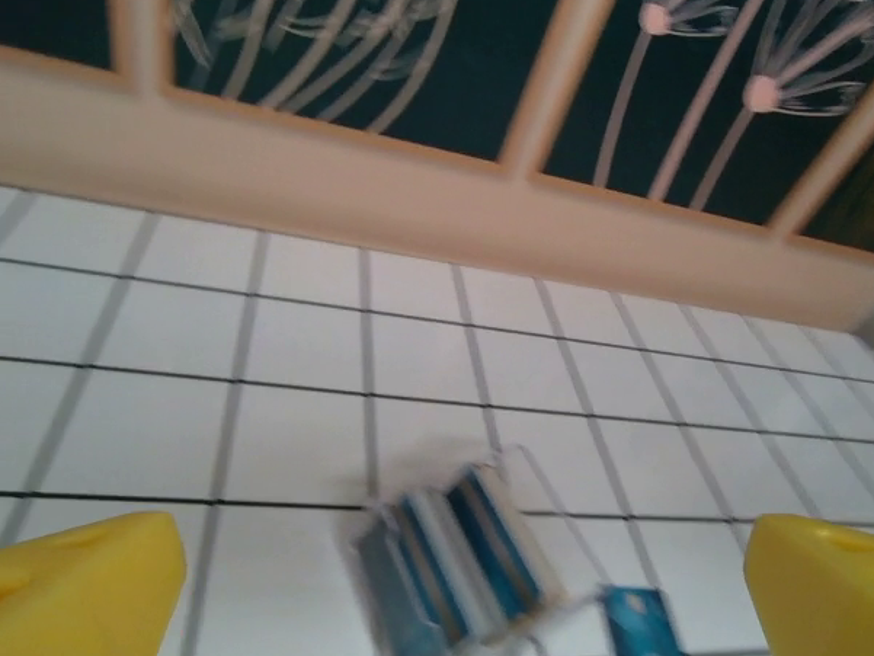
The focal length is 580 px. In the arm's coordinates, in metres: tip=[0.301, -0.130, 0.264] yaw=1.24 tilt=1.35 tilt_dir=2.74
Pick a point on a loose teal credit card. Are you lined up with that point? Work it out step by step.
Loose teal credit card: pixel (642, 633)
Where the gripper would land if lowered vertically: below the picture
Gap right in the picture ≈ 0.208 m
Gap up in the picture ≈ 0.113 m
Picture right, in the arm's axes = (cos(yaw), sin(yaw)) = (cos(1.24), sin(1.24)) = (0.325, 0.946)
Picture up, in the arm's axes = (-sin(yaw), cos(yaw)) = (-0.946, 0.325)
Move = gap right · picture right + gap up · picture up = 0.208 · (0.325, 0.946) + 0.113 · (-0.946, 0.325) = (-0.039, 0.233) m
Goal = tip + move = (0.301, -0.130) + (-0.039, 0.233) = (0.262, 0.103) m
Length of the move = √((-0.039)² + 0.233²) = 0.236 m
Lined up (within 0.02 m)? 0.236 ≥ 0.02, so no
